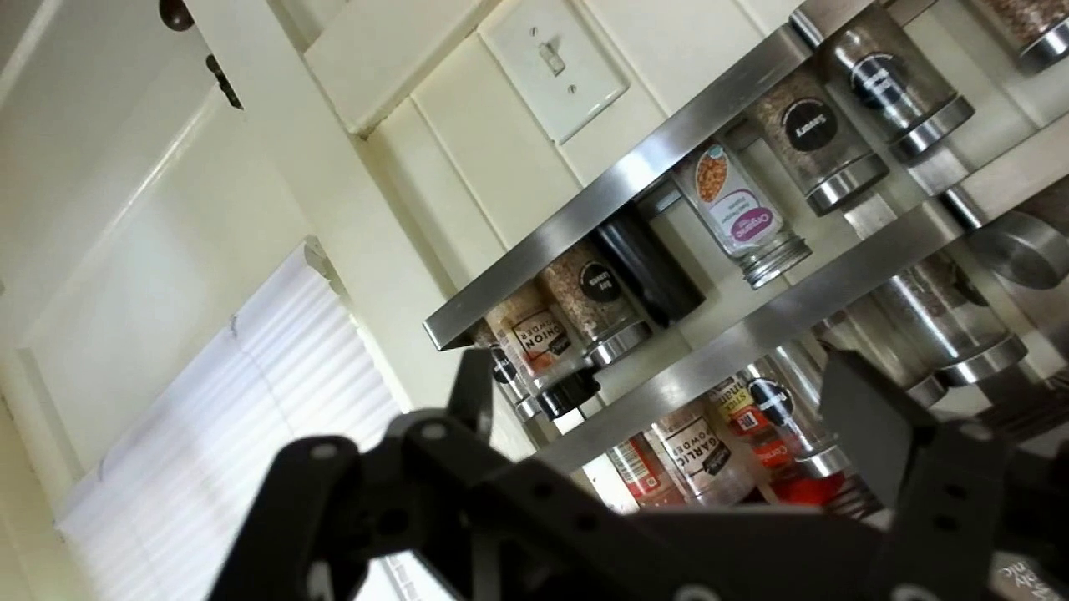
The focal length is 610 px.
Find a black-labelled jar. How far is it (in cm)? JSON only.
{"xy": [829, 159], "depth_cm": 34.6}
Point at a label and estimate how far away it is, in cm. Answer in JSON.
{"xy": [811, 122], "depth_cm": 34.5}
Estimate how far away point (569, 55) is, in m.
0.500
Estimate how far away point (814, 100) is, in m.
0.346
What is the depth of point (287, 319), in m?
0.830
